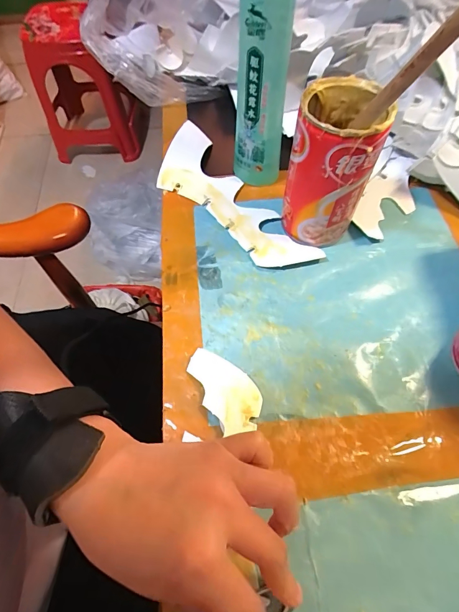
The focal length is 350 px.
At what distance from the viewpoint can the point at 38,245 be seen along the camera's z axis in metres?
0.469

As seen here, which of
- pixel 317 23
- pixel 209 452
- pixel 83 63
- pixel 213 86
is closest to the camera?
pixel 209 452

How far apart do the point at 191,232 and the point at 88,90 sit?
152.3cm

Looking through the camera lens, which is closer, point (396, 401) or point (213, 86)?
point (396, 401)

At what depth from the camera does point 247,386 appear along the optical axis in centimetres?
26.6

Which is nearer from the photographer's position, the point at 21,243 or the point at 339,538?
the point at 339,538

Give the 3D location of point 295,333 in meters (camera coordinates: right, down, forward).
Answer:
(0.054, 0.022, 0.287)

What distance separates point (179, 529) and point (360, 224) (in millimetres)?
281

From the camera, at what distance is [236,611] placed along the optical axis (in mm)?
164

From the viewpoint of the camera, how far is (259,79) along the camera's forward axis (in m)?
0.276

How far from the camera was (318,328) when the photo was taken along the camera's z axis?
290 millimetres

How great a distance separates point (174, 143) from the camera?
1.261 ft

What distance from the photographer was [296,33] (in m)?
0.356

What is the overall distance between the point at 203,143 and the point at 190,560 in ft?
1.234

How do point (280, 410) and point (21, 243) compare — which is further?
point (21, 243)

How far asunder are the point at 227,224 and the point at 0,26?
2022 millimetres

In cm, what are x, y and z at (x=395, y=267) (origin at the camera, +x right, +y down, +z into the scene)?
(14.9, -3.4, 31.6)

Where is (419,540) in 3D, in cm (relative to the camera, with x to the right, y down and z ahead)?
(11.9, 14.8, 22.2)

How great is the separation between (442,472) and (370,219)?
0.217m

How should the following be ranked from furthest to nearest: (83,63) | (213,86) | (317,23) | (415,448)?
(83,63) > (213,86) > (317,23) > (415,448)

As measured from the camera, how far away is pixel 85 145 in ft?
4.492

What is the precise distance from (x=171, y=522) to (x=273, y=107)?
37.0 centimetres

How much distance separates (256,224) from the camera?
13.37 inches
